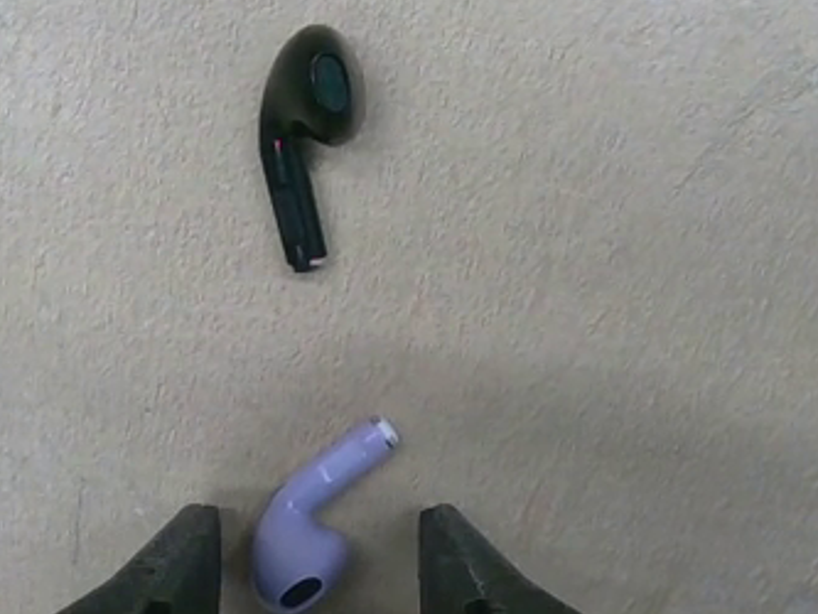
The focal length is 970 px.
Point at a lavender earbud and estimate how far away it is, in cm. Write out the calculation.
Pixel: (298, 553)
Edge pixels: (273, 609), (350, 434)
Size in the image = √((350 - 273)² + (609 - 434)²) = 191 px
Actual size ≈ 3.0 cm
Depth = focal length × actual size / size in the image = 970 × 3.0 / 191 = 15.2 cm
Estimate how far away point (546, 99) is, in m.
0.137
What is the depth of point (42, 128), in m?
0.136
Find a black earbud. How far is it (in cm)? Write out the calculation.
Pixel: (315, 87)
Edge pixels: (280, 232), (329, 31)
Size in the image = √((329 - 280)² + (232 - 31)²) = 207 px
Actual size ≈ 2.8 cm
Depth = focal length × actual size / size in the image = 970 × 2.8 / 207 = 13.1 cm
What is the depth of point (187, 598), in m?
0.113
